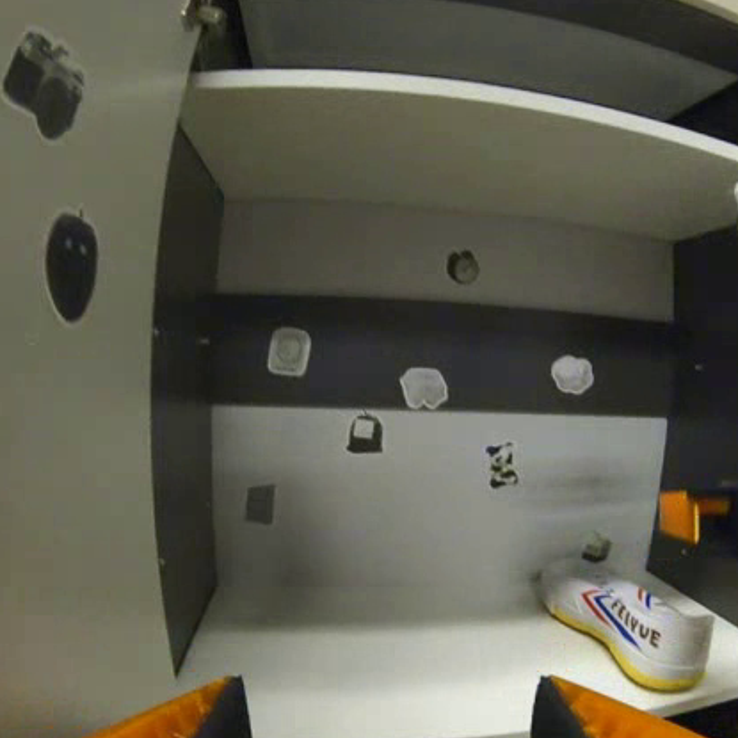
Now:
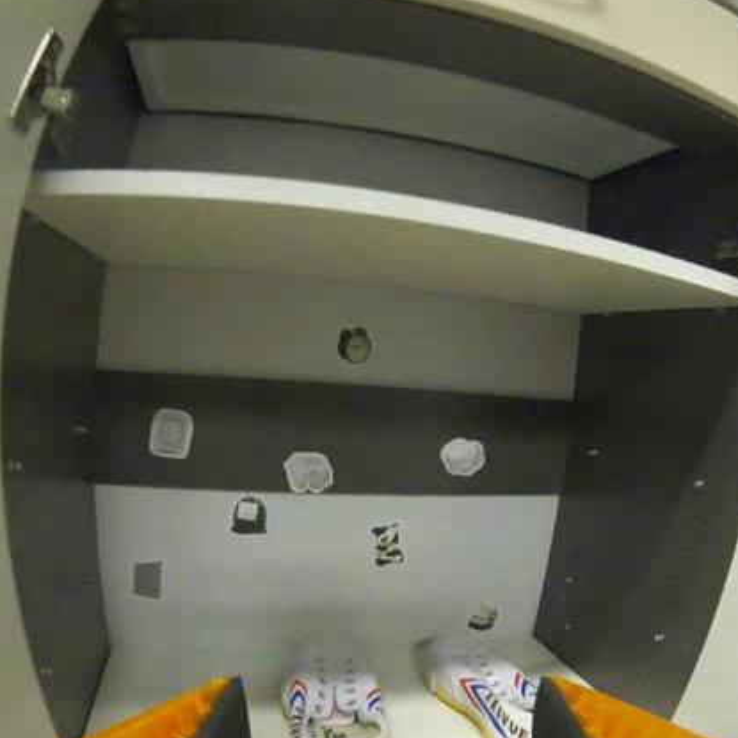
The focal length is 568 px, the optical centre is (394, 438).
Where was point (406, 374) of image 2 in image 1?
[514, 294]
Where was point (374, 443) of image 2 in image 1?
[486, 360]
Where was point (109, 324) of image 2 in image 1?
[227, 253]
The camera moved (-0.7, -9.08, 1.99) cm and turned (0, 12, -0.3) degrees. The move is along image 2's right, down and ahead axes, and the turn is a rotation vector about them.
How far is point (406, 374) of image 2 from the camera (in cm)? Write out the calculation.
Match in image 1: (514, 294)
Lens distortion: too large to triangulate
Depth ≈ 52.2 cm
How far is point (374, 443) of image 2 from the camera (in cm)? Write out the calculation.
Match in image 1: (486, 360)
Lens distortion: too large to triangulate
Depth ≈ 53.2 cm
